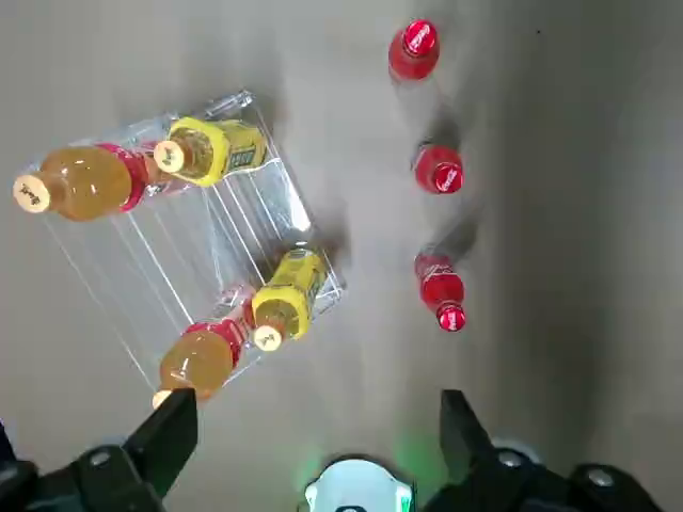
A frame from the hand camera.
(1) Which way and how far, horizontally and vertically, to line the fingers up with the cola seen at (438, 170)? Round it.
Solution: right: 4 inches, up: 4 inches
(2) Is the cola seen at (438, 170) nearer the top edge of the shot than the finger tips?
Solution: yes
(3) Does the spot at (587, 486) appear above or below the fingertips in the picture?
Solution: below
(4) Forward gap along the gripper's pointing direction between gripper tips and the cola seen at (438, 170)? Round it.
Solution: 10 inches
